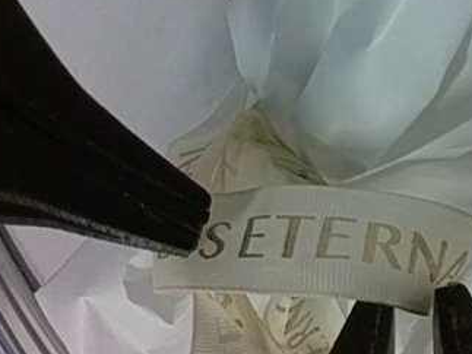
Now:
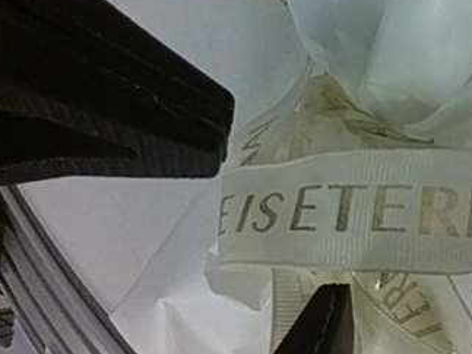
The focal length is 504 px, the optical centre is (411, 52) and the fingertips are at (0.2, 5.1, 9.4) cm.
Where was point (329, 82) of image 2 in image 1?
[259, 116]
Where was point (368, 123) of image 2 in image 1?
[293, 163]
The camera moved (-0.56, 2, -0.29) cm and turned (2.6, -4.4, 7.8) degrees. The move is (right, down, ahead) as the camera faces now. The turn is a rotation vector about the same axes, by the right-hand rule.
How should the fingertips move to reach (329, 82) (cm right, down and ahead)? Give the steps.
Same point in image 1: (259, 116)
Lens distortion: small
Without the rotation = (259, 116) rotated by (-2.6, 4.4, -7.8) degrees = (311, 155)
Parallax in y = 155 - 82 = 73 px
Pixels from centre = 155 - 52 = 103 px
Depth = (focal length * move down - pixels from centre * move ahead) / parallax = (504 * 2 - 103 * (-0.29)) / 73 = (1008 - (-29.87)) / 73 = 1037.87 / 73 = 14.2 cm
Right of the camera = (x - centre x) * depth / focal length = (329 - 411) * 14.2 / 504 = -2.3 cm
Down from the camera = (y - centre y) * depth / focal length = (82 - 52) * 14.2 / 504 = 0.8 cm
From the fingertips = (right, down, depth) - fingertips = (-2.3, 0.8, 14.2) - (0.2, 5.1, 9.4) = (-2.5, -4.3, 4.8) cm
Between the fingers? no
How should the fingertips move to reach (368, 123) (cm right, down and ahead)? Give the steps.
Same point in image 1: (293, 163)
Lens distortion: small
Without the rotation = (293, 163) rotated by (-2.6, 4.4, -7.8) degrees = (350, 198)
Parallax in y = 198 - 123 = 75 px
Pixels from centre = 198 - 52 = 146 px
Depth = (focal length * move down - pixels from centre * move ahead) / parallax = (504 * 2 - 146 * (-0.29)) / 75 = (1008 - (-42.34)) / 75 = 1050.34 / 75 = 14.0 cm
Right of the camera = (x - centre x) * depth / focal length = (368 - 411) * 14.0 / 504 = -1.2 cm
Down from the camera = (y - centre y) * depth / focal length = (123 - 52) * 14.0 / 504 = 2.0 cm
From the fingertips = (right, down, depth) - fingertips = (-1.2, 2.0, 14.0) - (0.2, 5.1, 9.4) = (-1.4, -3.1, 4.6) cm
Between the fingers? no
